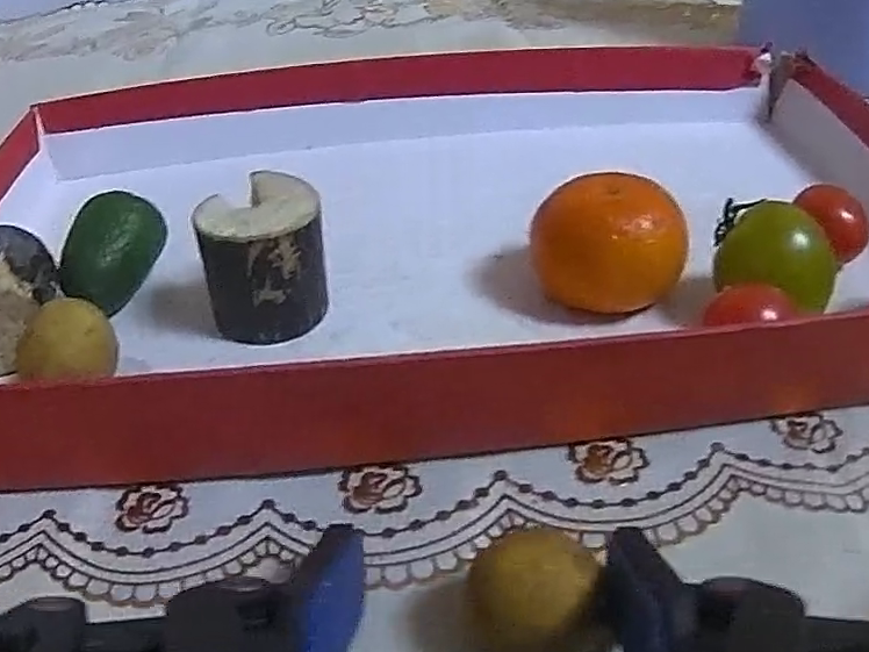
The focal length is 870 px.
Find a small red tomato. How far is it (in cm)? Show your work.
Position in the image: (845, 219)
Edges: (814, 184), (863, 250)
Span in pixels = sqrt((863 - 814)^2 + (250 - 184)^2) = 82 px
Real span ≈ 2.5 cm
Distance = focal length * real span / span in pixels = 870 * 2.5 / 82 = 26.5 cm
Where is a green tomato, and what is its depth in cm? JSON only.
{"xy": [774, 244], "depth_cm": 22.1}
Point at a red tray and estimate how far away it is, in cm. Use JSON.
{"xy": [469, 365], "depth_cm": 17.5}
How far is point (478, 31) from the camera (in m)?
0.476
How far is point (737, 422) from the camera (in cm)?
20.5
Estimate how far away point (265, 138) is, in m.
0.320
